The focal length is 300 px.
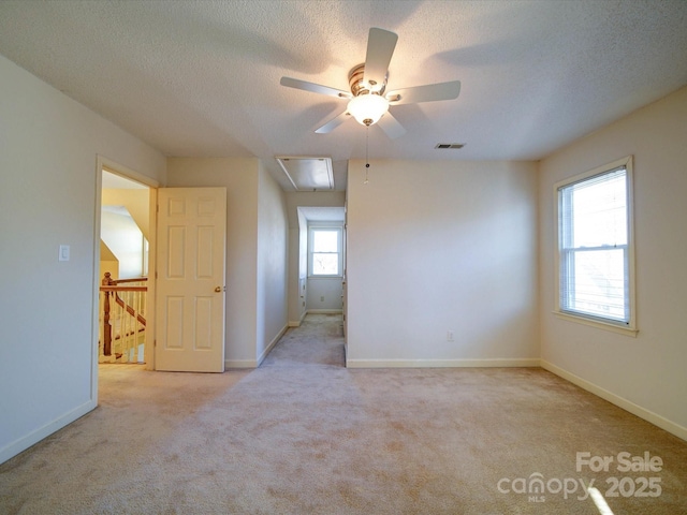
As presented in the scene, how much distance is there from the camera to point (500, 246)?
3.57 metres

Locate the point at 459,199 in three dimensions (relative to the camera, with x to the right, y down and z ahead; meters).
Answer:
(1.41, -0.71, 3.59)

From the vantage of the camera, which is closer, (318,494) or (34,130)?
(318,494)

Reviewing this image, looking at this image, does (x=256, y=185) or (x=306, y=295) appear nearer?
(x=256, y=185)

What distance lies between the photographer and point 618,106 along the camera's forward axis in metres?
2.33

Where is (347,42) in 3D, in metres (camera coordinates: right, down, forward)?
(0.02, -1.20, 1.65)

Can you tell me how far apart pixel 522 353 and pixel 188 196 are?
4309 mm

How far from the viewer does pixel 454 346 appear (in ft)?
11.6

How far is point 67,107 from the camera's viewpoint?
2.23m

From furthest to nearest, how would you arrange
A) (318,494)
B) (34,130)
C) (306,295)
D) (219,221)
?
(306,295), (219,221), (34,130), (318,494)

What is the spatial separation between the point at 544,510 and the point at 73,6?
3.41 metres

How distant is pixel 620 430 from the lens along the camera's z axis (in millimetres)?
2176

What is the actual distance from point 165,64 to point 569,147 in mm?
3700

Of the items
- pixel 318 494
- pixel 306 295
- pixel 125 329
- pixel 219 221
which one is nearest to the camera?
pixel 318 494

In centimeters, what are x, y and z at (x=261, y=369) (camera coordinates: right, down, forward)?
(-95, 129, 341)

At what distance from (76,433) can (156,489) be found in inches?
40.2

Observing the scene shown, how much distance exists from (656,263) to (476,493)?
222cm

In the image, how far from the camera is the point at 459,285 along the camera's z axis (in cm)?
356

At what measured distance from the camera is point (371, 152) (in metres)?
3.35

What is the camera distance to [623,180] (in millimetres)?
2594

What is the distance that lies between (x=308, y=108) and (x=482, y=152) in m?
2.07

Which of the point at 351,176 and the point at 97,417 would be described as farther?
the point at 351,176

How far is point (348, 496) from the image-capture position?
1552mm
